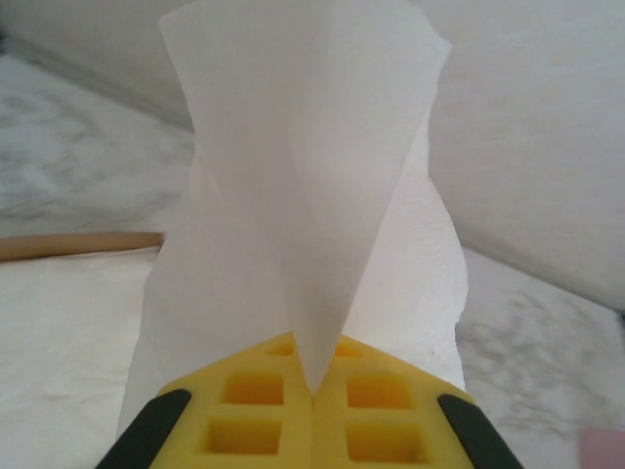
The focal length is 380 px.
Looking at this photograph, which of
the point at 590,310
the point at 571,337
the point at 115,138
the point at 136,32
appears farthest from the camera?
the point at 590,310

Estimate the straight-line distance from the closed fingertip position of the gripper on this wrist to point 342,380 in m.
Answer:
0.03

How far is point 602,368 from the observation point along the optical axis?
2.255 feet

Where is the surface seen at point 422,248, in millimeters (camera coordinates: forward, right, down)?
(116, 34, 5)

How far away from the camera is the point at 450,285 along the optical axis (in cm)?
11.9

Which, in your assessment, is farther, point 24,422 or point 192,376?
point 24,422

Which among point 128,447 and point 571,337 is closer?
point 128,447

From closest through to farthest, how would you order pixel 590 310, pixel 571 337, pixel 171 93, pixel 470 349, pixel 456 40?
pixel 456 40 → pixel 171 93 → pixel 470 349 → pixel 571 337 → pixel 590 310

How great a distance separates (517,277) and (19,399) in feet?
2.33

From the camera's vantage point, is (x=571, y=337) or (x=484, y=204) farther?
(x=571, y=337)

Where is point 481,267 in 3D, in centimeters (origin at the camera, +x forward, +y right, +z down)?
(64.4, 28.9, 5.8)

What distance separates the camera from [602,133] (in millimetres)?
422

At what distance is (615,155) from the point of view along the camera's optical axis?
44.7 cm

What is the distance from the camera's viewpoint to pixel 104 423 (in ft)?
1.05

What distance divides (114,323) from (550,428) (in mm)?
625

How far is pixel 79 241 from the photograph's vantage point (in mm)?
342

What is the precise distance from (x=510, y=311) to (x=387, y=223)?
24.50 inches

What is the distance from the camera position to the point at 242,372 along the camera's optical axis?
71 millimetres

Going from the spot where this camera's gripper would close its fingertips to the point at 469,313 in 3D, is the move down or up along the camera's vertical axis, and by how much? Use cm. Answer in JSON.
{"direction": "down", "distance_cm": 9.4}

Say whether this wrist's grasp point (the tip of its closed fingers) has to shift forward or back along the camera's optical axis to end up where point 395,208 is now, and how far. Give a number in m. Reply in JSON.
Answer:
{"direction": "forward", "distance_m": 0.019}

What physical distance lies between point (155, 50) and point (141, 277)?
257 millimetres

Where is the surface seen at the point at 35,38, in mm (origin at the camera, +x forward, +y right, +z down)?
(442, -321, -227)

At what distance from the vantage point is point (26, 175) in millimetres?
383

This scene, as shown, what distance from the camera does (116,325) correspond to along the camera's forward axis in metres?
0.35

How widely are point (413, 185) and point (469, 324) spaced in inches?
20.90

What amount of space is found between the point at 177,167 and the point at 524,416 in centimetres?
60.0

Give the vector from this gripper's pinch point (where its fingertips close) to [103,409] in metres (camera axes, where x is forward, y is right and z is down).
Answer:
(0.227, -0.178, 0.121)
